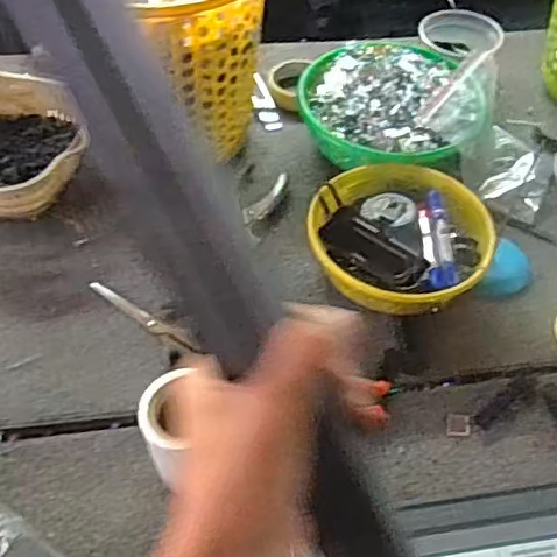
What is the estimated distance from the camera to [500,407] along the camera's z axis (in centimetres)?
63.9

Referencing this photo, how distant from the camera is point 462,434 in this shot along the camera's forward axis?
62.6 cm

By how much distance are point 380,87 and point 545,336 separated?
0.350 m

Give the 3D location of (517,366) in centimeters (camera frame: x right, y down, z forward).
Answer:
(24.5, 9.0, 67.3)

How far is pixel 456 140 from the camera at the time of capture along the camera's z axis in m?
0.782

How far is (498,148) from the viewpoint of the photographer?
858 millimetres

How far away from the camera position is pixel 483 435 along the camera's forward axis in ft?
2.050

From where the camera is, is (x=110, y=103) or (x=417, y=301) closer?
(x=110, y=103)

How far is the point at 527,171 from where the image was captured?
0.833 meters

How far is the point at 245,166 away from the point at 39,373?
1.170ft

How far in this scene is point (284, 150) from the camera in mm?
871

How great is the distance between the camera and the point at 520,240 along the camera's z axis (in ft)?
2.524

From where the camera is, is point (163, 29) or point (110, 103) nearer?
point (110, 103)

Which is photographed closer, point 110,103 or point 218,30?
point 110,103

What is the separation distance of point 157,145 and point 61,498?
0.442 metres

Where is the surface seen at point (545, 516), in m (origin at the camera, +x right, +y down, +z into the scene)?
(0.236, 0.210, 0.576)

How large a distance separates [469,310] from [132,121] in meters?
0.534

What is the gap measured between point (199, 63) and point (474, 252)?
35.1 cm

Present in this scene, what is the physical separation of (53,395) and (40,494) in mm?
100

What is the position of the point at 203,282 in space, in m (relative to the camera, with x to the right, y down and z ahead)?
(-0.030, 0.002, 0.277)

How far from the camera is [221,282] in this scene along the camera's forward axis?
275mm
